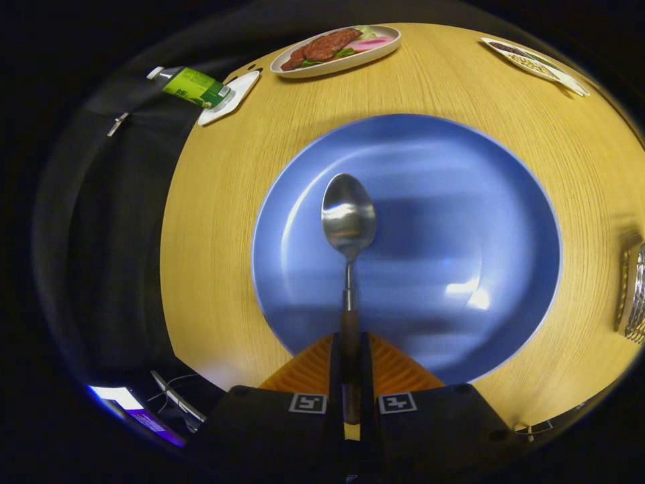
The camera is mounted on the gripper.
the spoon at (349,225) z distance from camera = 140 mm.
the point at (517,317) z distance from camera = 86 mm.
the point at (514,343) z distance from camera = 78 mm.
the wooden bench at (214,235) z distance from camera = 232 mm.
